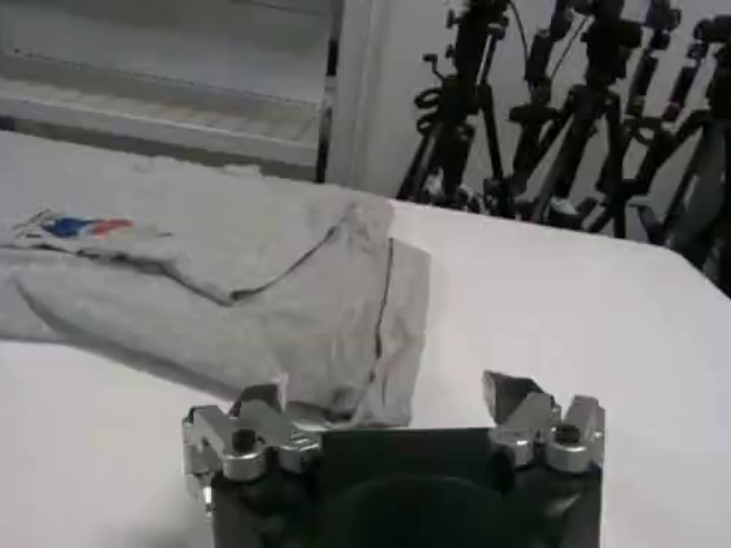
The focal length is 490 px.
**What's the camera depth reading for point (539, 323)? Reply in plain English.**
The distance from the camera to point (539, 323) is 37.2cm.

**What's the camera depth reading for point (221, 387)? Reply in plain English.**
The distance from the camera to point (221, 387) is 26.5cm.

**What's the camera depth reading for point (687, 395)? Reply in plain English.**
The distance from the camera to point (687, 395) is 31.9cm.

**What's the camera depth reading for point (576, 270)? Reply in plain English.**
The distance from the camera to point (576, 270) is 47.0cm.

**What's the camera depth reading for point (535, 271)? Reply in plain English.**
The distance from the camera to point (535, 271) is 45.3cm.

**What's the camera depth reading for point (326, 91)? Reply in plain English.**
The distance from the camera to point (326, 91) is 80.3cm.

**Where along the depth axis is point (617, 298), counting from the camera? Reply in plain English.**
In this image, the depth of point (617, 298) is roughly 43.1cm.

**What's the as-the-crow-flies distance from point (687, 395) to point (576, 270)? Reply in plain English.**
Point (687, 395) and point (576, 270) sit about 17.3cm from each other.

